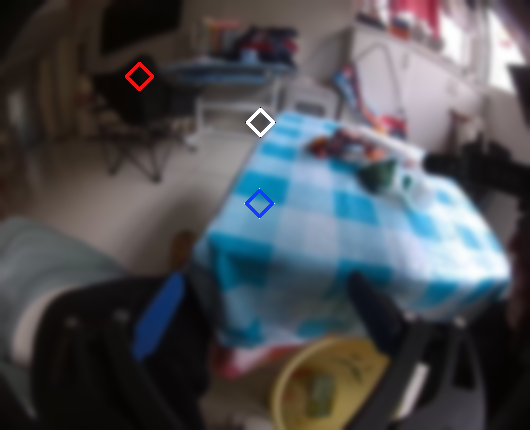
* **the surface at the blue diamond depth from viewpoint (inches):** 8
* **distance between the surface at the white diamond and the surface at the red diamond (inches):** 39
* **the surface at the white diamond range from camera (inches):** 57
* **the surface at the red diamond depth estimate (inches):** 23
